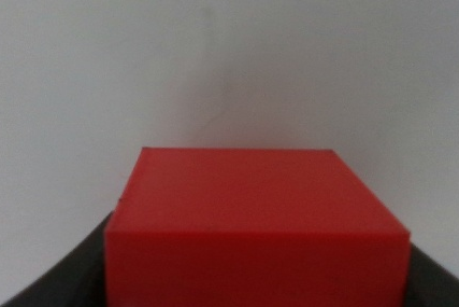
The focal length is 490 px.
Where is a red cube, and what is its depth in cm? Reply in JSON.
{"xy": [252, 233], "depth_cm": 8.3}
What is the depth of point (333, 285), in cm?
8.6
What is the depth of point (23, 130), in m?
0.15
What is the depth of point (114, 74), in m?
0.14
